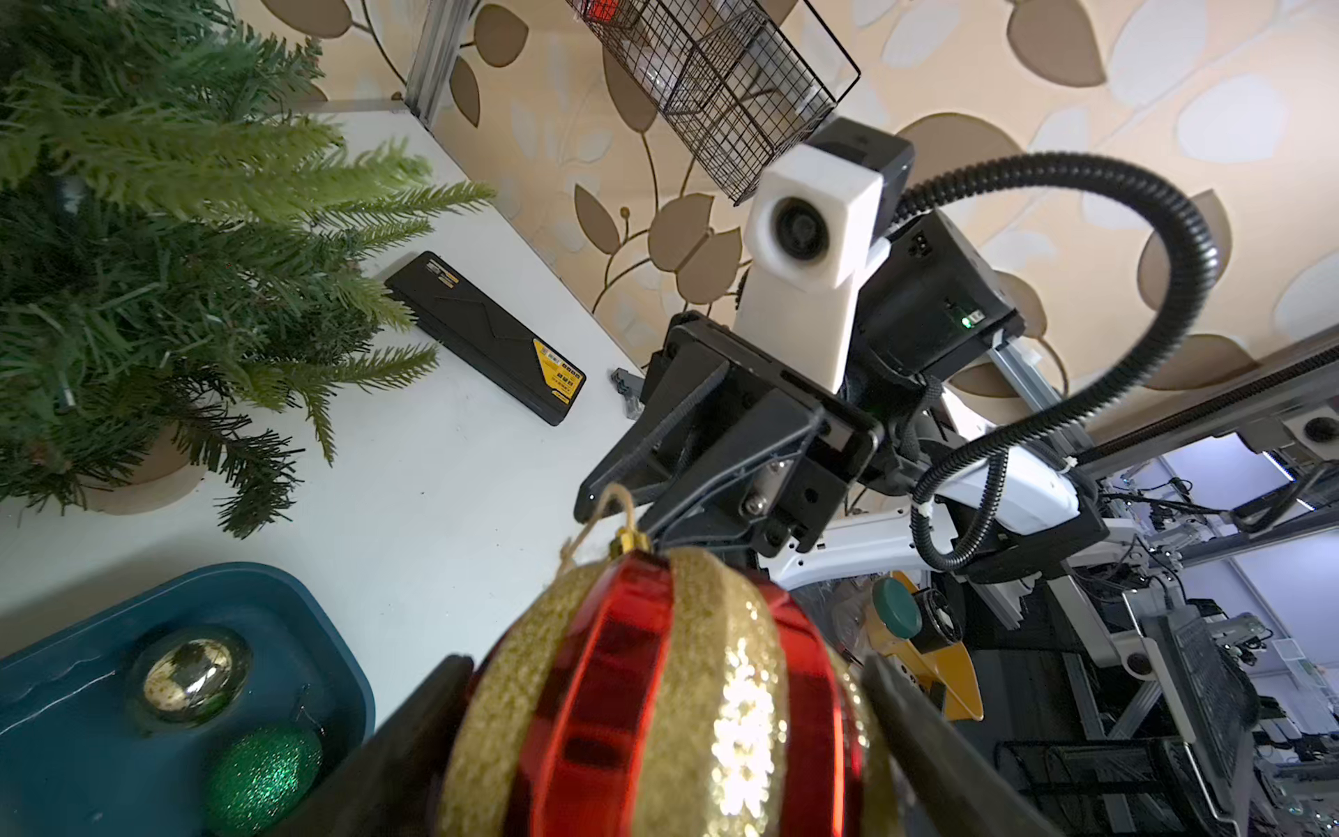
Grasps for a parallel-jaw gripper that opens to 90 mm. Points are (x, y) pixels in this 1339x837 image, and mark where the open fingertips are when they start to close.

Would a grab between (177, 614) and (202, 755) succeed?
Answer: No

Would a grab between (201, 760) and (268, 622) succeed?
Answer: No

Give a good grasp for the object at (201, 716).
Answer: [[99, 718], [270, 649]]

